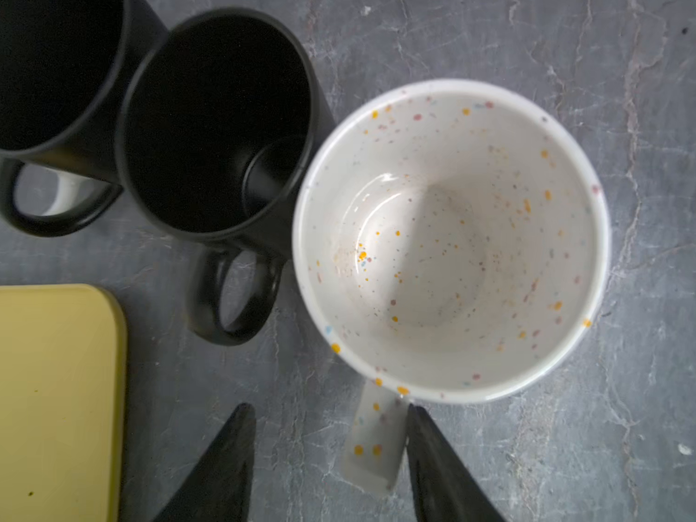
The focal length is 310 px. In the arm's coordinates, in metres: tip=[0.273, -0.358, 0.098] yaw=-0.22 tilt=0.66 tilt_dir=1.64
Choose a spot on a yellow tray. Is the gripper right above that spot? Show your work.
Yellow tray: pixel (3, 362)
Where the gripper would land: (363, 359)
Offset right in the image ≈ -0.269 m
Offset up in the image ≈ -0.011 m
Image right, in the arm's axes = (cos(yaw), sin(yaw)) = (cos(-0.22), sin(-0.22)) = (0.976, -0.218)
Image up, in the arm's axes = (-sin(yaw), cos(yaw)) = (0.218, 0.976)
Move = offset right * image right + offset up * image up = -0.269 * (0.976, -0.218) + (-0.011) * (0.218, 0.976) = (-0.265, 0.048) m
New position = tip + move = (0.273, -0.358) + (-0.265, 0.048) = (0.008, -0.310) m
Length of the move = sqrt((-0.265)^2 + 0.048^2) = 0.269 m
Lined up (within 0.02 m)? 0.269 >= 0.02, so no
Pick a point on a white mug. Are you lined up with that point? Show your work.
White mug: pixel (451, 227)
Where the gripper would land: (363, 359)
Offset right in the image ≈ 0.052 m
Offset up in the image ≈ 0.070 m
Image right, in the arm's axes = (cos(yaw), sin(yaw)) = (cos(-0.22), sin(-0.22)) = (0.976, -0.218)
Image up, in the arm's axes = (-sin(yaw), cos(yaw)) = (0.218, 0.976)
Move = offset right * image right + offset up * image up = 0.052 * (0.976, -0.218) + 0.070 * (0.218, 0.976) = (0.066, 0.057) m
New position = tip + move = (0.273, -0.358) + (0.066, 0.057) = (0.339, -0.301) m
Length of the move = sqrt(0.066^2 + 0.057^2) = 0.087 m
Lined up (within 0.02 m)? 0.087 >= 0.02, so no
